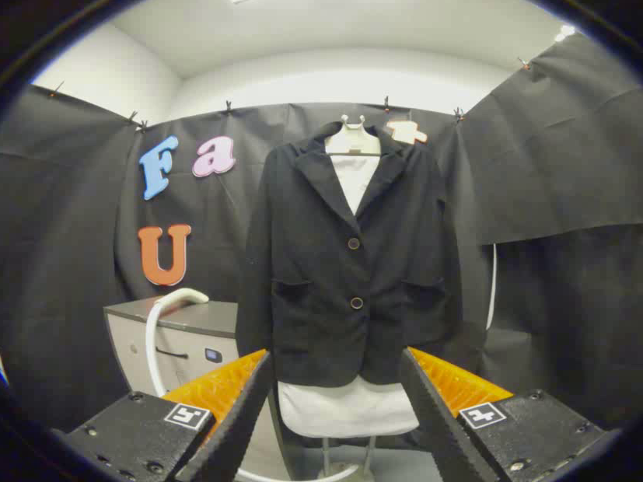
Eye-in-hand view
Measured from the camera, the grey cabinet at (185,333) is 0.475 m away.
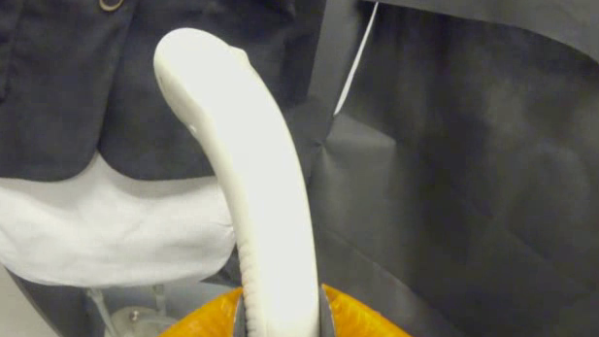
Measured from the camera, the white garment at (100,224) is 0.284 m away.
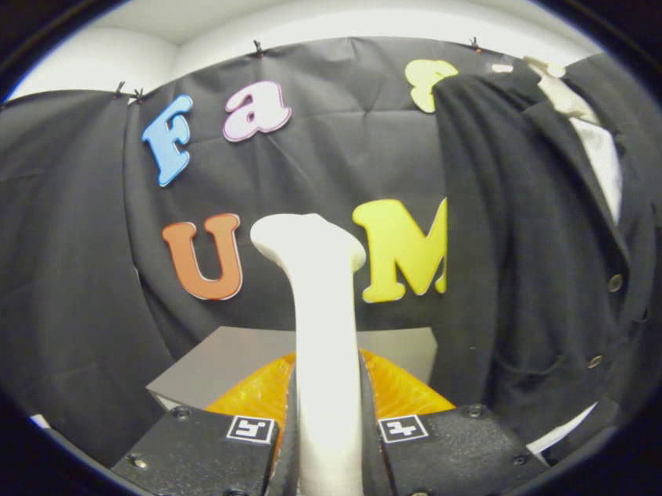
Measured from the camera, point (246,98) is 0.595 m away.
